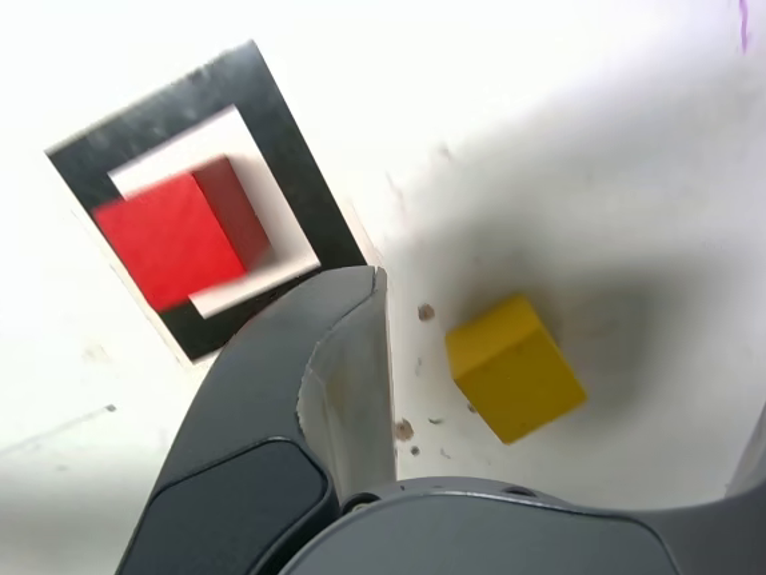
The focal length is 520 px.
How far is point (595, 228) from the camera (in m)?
0.219
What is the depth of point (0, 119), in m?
0.204
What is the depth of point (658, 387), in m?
0.251
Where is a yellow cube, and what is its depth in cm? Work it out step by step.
Location: (510, 370)
Edges: (477, 318), (542, 424)
Apparent span = sqrt((542 - 477)^2 + (424 - 318)^2) = 124 px
Physical span ≈ 5.2 cm
Distance = focal length * physical span / apparent span = 520 * 5.2 / 124 = 21.8 cm
